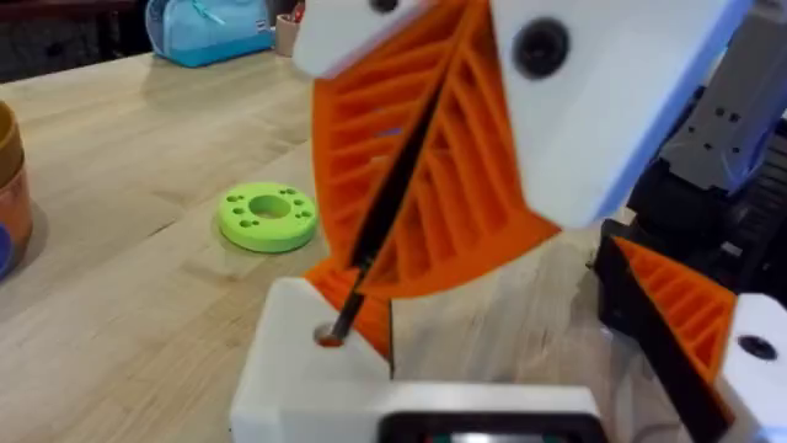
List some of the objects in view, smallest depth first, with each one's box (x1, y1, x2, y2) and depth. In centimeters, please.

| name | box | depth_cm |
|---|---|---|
| green plastic disc | [218, 183, 317, 252] | 39.3 |
| blue pencil case | [145, 0, 273, 68] | 64.2 |
| small beige pot | [274, 15, 300, 57] | 77.1 |

